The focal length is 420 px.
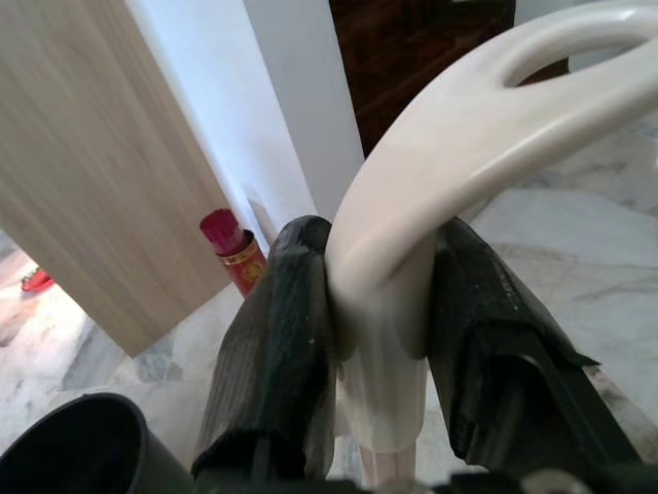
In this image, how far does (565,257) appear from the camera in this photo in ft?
3.36

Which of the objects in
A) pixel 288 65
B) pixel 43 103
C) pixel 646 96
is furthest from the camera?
pixel 43 103

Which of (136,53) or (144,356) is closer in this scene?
(136,53)

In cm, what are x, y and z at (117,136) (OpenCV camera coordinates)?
(-48.0, -23.8, 94.8)

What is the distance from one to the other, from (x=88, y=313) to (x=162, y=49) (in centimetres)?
65.9

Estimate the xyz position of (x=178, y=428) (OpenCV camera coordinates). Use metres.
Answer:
(-0.347, 0.436, 0.962)

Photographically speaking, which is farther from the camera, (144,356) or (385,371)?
(144,356)

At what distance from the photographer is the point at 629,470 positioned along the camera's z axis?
77mm

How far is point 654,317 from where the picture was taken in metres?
0.86

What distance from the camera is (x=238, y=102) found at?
30.50 inches

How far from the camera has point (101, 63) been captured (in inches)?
34.89

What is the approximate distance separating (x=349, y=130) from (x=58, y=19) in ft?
2.04

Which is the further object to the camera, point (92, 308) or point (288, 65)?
point (92, 308)

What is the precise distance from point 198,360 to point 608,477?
113.5 cm

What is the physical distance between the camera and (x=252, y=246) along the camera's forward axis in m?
1.02

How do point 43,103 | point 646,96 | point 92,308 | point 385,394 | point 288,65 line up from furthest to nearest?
point 92,308, point 43,103, point 288,65, point 385,394, point 646,96

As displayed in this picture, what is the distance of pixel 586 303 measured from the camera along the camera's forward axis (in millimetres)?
918

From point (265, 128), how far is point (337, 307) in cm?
73.2

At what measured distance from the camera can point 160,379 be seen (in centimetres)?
108.9

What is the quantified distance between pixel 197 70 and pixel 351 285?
0.86 meters

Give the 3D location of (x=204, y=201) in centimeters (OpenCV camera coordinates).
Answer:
(-34.2, -10.9, 114.6)

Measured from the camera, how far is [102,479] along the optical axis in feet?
2.74

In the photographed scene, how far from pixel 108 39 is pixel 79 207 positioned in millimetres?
370
